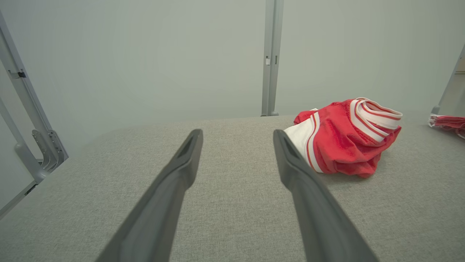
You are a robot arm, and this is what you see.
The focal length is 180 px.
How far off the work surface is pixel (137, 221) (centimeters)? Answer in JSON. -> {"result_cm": 17.1}
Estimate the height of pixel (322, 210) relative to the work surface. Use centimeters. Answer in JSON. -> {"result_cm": 16.6}
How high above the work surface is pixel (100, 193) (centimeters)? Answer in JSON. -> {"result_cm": 0.0}
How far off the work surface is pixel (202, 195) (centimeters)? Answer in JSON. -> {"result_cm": 0.0}
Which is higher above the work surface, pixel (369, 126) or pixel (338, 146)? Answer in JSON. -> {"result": "pixel (369, 126)"}
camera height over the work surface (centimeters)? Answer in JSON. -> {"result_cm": 22.4}
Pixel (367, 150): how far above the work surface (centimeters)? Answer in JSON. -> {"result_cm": 5.0}
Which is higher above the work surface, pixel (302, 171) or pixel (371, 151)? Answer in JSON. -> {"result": "pixel (302, 171)"}
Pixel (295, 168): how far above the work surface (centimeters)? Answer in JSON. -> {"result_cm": 16.7}
